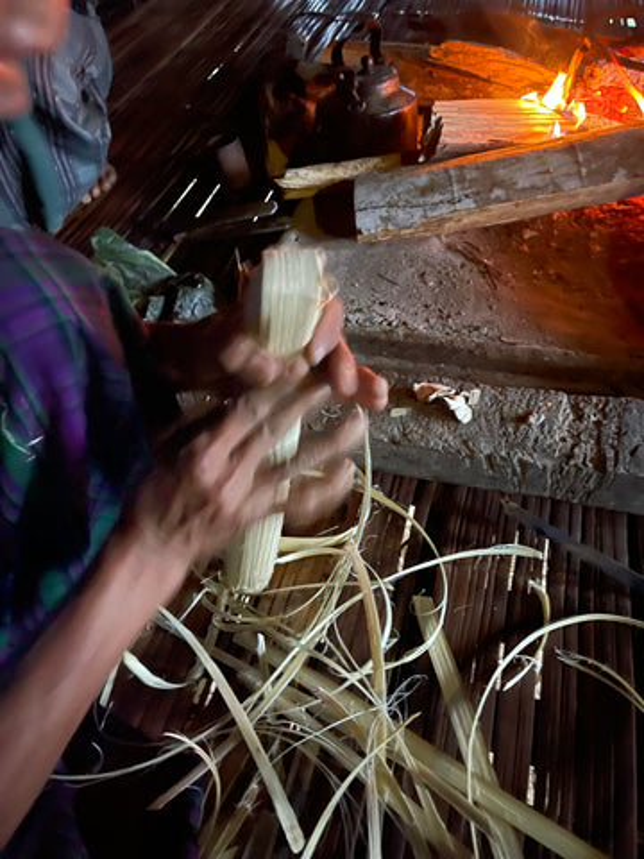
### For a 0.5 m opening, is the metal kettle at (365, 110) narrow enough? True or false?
True.

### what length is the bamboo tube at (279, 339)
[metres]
~0.270 m.

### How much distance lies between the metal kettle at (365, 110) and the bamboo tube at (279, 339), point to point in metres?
~0.985 m.

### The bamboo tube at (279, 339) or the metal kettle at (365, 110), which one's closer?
The bamboo tube.

